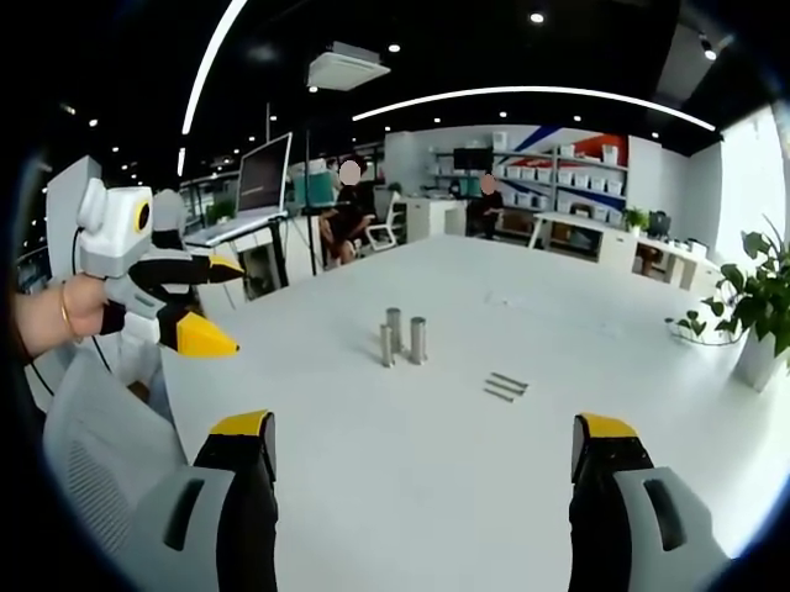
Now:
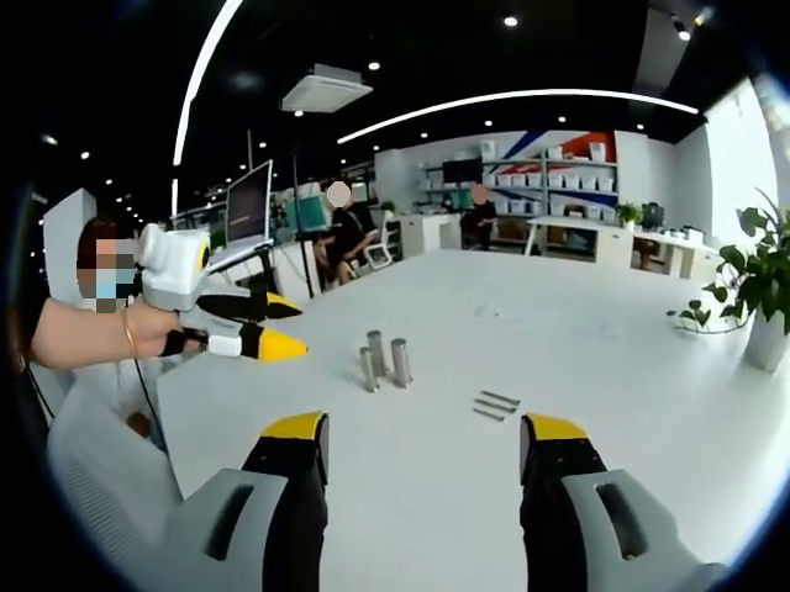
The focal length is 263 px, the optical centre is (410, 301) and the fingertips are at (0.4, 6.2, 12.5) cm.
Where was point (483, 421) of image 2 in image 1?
[493, 401]
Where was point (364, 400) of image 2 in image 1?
[380, 375]
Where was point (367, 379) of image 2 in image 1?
[384, 355]
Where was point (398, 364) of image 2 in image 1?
[415, 342]
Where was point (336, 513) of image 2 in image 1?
[350, 490]
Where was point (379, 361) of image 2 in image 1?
[396, 338]
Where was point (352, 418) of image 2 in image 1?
[367, 392]
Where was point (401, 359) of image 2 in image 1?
[419, 337]
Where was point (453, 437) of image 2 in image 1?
[466, 414]
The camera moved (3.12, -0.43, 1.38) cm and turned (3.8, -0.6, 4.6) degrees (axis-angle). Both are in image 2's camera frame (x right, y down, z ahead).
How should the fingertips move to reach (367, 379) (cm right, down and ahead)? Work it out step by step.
In image 1: (384, 355)
Lens distortion: too large to triangulate
Estimated depth ≈ 33.1 cm
Right of the camera ≈ -5.7 cm
Down from the camera ≈ 10.2 cm
Offset = (right, down, depth) - fingertips = (-5.7, 10.2, 33.1) - (0.4, 6.2, 12.5) = (-6.1, 4.0, 20.6) cm
Is that point where the fingertips would close? no
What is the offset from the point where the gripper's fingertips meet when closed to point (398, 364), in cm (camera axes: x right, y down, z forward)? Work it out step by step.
In image 1: (415, 342)
Lens distortion: small
Corrected for the turn = (415, 342) rotated by (-3.8, 0.6, -4.6) degrees = (422, 359)
Shift in x = 422 - 398 = 24 px
Pixels from centre = 422 - 410 = 12 px
Depth = (focal length · move right - pixels from centre · move ahead) / shift = (263 · 3.12 - 12 · 1.38) / 24 = (820.56 - 16.56) / 24 = 804 / 24 = 33.5 cm
Right of the camera ≈ -1.7 cm
Down from the camera ≈ 8.2 cm
Offset = (right, down, depth) - fingertips = (-1.7, 8.2, 33.5) - (0.4, 6.2, 12.5) = (-2.1, 2.0, 21.0) cm
Is that point where the fingertips would close? no
